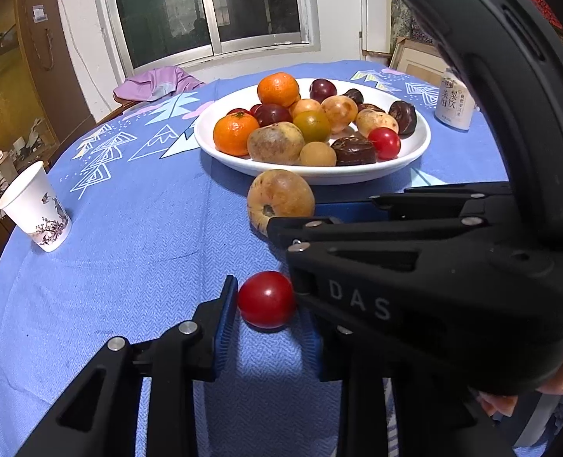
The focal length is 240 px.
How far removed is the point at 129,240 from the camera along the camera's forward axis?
174 mm

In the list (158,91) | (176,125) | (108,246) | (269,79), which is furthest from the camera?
(158,91)

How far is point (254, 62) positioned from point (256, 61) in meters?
0.011

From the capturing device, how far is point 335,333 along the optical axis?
7.7cm

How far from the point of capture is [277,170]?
0.147m

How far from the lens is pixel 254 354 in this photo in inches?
4.52

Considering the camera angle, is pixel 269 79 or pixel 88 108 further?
pixel 88 108

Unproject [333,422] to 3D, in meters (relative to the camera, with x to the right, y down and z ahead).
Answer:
(0.028, 0.095, 0.087)

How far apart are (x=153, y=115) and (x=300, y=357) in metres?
0.461

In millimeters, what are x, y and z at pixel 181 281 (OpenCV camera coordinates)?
(-66, 36, 147)

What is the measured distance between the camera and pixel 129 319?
5.03 inches

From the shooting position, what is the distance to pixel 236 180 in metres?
0.212

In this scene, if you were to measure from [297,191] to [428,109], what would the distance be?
362 millimetres

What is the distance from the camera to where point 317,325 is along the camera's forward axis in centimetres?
8.1

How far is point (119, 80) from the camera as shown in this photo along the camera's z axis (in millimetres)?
901

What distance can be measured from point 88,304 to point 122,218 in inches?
3.66

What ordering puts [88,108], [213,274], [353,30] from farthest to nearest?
[353,30]
[88,108]
[213,274]

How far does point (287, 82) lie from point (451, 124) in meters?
0.261

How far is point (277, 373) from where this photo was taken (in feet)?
0.353

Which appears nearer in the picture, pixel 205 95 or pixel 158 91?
pixel 205 95

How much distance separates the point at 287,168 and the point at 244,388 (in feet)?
0.441

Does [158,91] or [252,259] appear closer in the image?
[252,259]

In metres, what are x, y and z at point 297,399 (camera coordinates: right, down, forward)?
(0.009, 0.086, 0.097)
